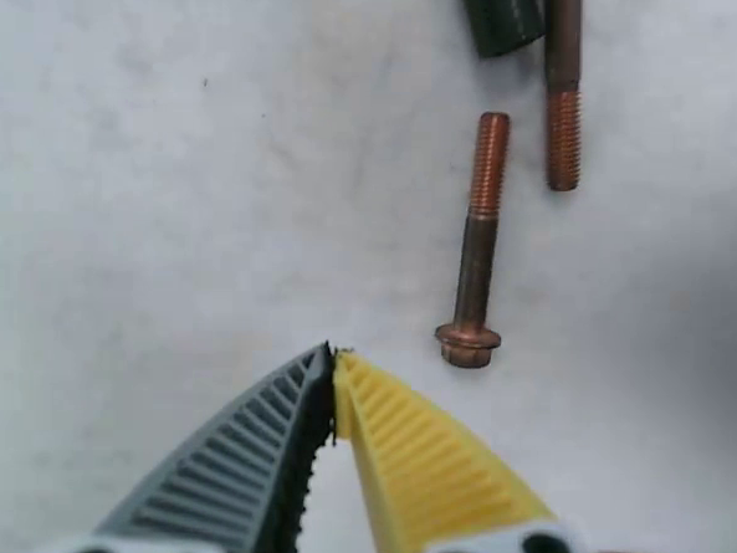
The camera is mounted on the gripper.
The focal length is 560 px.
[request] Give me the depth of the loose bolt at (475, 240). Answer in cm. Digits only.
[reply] 17.0
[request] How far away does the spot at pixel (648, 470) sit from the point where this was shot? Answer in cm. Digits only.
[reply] 18.6
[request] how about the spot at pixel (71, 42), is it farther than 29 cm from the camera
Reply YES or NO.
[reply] NO
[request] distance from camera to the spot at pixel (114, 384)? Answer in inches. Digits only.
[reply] 8.1
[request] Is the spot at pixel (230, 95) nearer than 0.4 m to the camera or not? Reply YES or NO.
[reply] YES
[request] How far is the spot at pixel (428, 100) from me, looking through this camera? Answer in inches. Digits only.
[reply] 6.7
